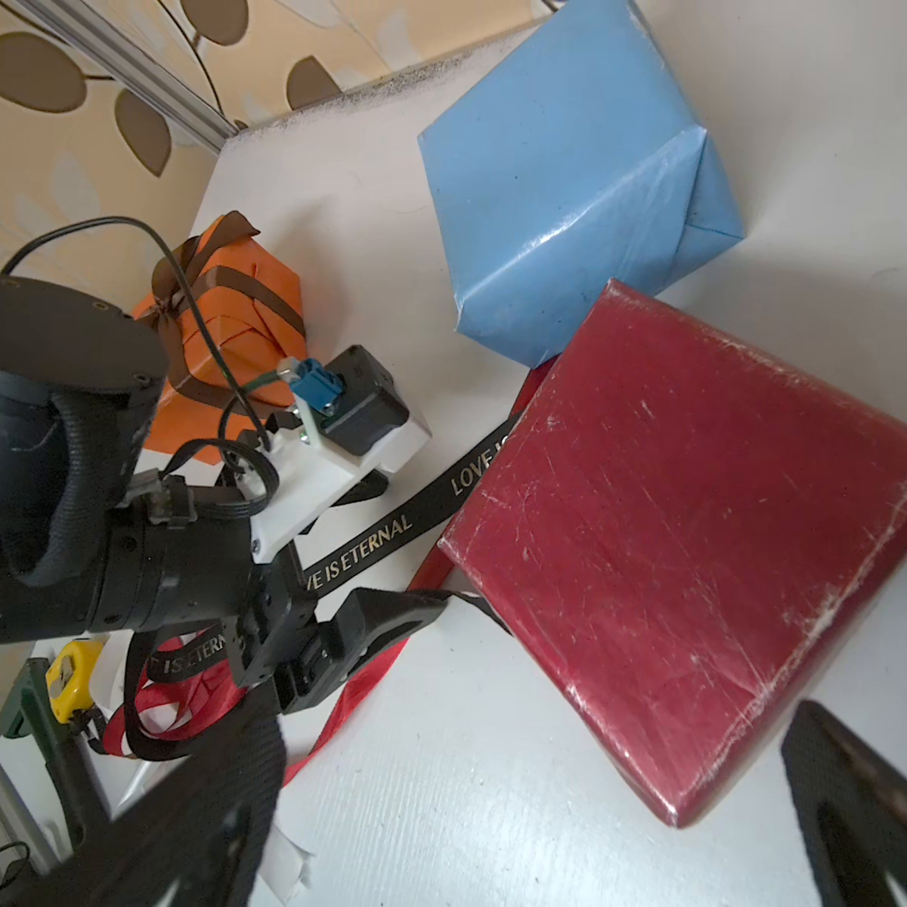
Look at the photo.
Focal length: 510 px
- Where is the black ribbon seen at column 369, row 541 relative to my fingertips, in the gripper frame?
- left: 10.8 centimetres, down: 12.0 centimetres, forward: 21.6 centimetres
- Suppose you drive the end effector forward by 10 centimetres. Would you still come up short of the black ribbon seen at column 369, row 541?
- yes
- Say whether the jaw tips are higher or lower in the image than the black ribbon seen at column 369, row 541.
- lower
